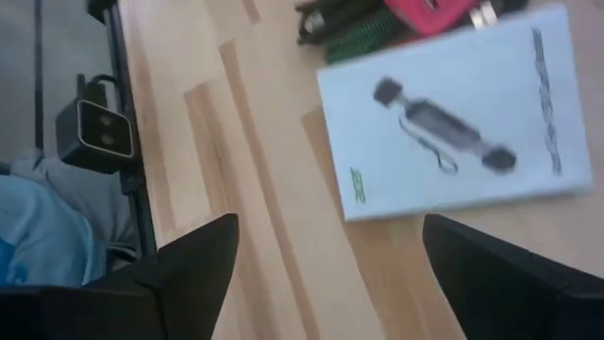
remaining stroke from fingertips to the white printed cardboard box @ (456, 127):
53 millimetres
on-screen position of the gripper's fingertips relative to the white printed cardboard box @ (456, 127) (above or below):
below
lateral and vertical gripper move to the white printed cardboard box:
64 millimetres right, then 23 millimetres up
